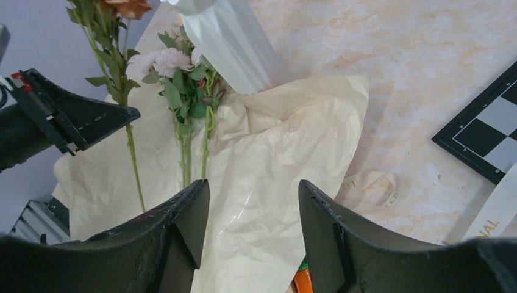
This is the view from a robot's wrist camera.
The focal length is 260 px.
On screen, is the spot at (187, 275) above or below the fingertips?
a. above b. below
b

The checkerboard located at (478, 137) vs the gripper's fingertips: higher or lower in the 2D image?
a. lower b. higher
b

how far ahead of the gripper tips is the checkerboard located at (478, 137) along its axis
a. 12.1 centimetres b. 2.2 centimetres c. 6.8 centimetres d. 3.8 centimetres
a

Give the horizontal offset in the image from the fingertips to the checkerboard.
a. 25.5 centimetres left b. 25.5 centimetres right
b

